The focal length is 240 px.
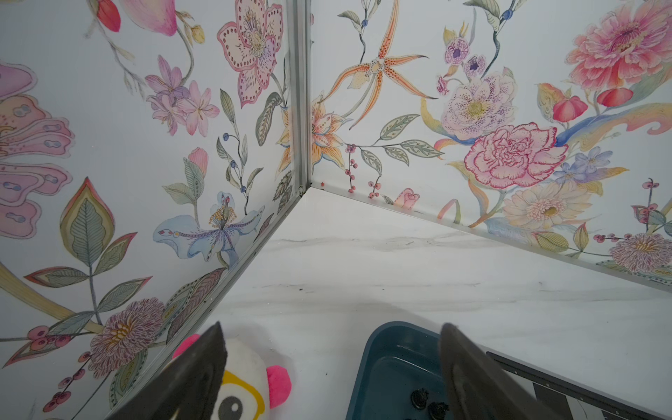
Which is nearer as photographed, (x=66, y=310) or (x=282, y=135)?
(x=66, y=310)

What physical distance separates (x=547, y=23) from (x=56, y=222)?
2.129ft

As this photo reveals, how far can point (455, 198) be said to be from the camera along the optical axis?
54.5 centimetres

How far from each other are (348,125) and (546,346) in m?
0.50

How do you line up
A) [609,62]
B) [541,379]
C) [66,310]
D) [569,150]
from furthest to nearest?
[569,150]
[609,62]
[541,379]
[66,310]

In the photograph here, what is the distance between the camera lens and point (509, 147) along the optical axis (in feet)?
1.50

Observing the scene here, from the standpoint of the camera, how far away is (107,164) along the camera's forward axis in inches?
9.41

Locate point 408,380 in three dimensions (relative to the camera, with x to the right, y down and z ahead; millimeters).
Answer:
(98, 212, 302)

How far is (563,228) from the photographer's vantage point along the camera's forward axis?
49.5 cm

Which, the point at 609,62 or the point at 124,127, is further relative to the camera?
the point at 609,62

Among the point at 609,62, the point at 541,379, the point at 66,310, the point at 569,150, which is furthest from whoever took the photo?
the point at 569,150

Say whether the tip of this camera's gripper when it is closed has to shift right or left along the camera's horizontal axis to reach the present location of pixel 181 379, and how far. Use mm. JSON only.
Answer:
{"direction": "left", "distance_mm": 43}

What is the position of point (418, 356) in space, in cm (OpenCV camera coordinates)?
(11.4, 18.8, 31.2)

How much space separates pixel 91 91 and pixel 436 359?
459 millimetres

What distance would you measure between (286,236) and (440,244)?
319 mm

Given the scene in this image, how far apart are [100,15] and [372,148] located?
1.510 ft

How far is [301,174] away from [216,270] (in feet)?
1.00

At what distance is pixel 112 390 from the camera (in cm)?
30.3

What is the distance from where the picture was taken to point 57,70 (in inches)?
7.50

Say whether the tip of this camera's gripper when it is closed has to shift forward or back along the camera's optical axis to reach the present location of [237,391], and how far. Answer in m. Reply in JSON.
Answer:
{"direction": "forward", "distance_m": 0.138}

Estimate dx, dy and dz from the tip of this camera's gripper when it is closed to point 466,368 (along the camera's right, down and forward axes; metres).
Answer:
(0.044, -0.001, -0.018)

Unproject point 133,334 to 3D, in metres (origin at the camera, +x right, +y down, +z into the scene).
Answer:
(-0.265, 0.162, 0.313)

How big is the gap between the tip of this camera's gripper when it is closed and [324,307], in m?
0.30

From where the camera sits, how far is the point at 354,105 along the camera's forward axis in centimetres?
51.8

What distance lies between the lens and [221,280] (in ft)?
1.51

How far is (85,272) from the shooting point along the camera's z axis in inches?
9.65

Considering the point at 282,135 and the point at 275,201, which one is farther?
the point at 275,201
